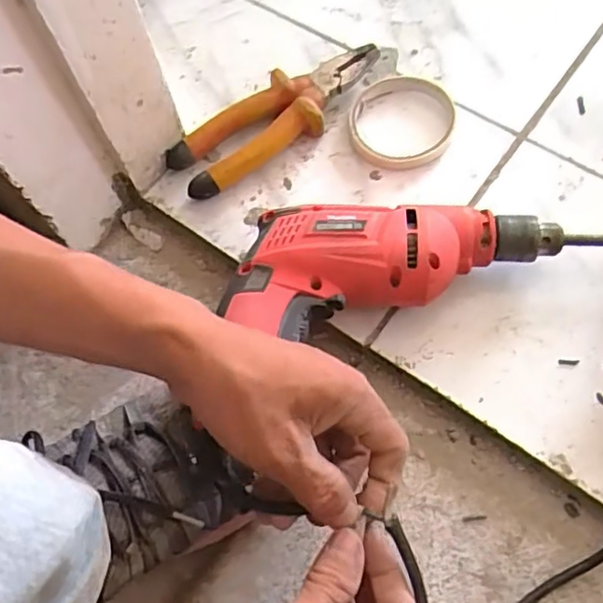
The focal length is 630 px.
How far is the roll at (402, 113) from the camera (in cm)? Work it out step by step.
Edge pixels: (348, 122), (455, 122)
Real size parallel to the image plane ≈ 8.8 cm
Size in the image = 455 - 348 = 107 px
Distance from the camera = focal length × real size / size in the image = 630 × 8.8 / 107 = 51.8 cm
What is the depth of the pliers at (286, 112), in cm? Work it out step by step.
Edge pixels: (187, 189), (378, 48)
Real size parallel to the image plane ≈ 19.6 cm
Size in the image = √((378 - 187)² + (189 - 48)²) = 237 px
Distance from the camera = focal length × real size / size in the image = 630 × 19.6 / 237 = 52.1 cm
